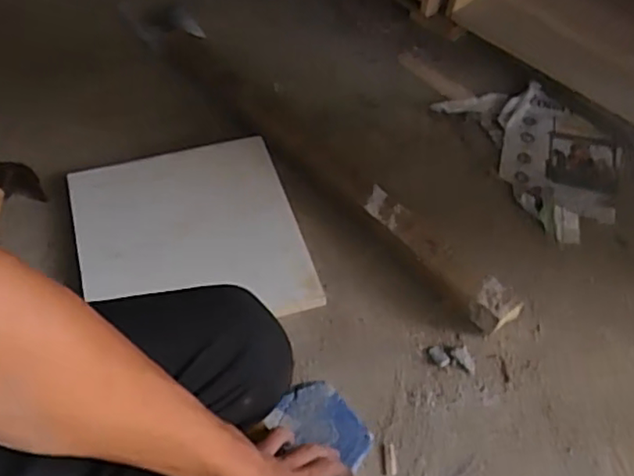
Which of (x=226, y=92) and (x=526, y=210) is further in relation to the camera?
(x=226, y=92)

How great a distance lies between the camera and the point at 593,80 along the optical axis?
101.9cm

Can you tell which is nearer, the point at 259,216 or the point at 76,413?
the point at 76,413

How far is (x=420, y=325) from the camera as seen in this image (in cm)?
74.9

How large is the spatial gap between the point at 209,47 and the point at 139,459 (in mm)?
851

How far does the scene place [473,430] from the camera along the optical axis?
673 millimetres

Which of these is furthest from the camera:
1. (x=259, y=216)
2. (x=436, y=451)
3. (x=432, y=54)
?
(x=432, y=54)

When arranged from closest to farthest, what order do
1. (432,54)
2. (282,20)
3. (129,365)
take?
(129,365)
(432,54)
(282,20)

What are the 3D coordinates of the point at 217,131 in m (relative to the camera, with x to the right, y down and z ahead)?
(-0.146, -0.157, 0.911)

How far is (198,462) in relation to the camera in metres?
0.385

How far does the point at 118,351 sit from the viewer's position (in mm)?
316

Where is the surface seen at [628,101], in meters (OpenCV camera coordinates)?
(0.502, -0.220, 0.997)

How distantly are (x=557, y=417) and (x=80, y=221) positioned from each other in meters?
0.631

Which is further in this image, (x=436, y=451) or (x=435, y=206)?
(x=435, y=206)

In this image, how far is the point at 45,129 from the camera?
3.127 feet

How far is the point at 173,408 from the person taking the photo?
35.4 centimetres

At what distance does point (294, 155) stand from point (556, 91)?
0.455 meters

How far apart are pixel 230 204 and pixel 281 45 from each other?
0.502 m

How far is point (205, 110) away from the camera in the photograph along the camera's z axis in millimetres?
935

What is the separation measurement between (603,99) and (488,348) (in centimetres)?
52.3

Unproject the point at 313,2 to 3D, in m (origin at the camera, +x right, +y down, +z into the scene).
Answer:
(-0.007, -0.442, 1.168)

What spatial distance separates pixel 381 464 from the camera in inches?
25.59

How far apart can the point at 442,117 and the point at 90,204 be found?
540 millimetres
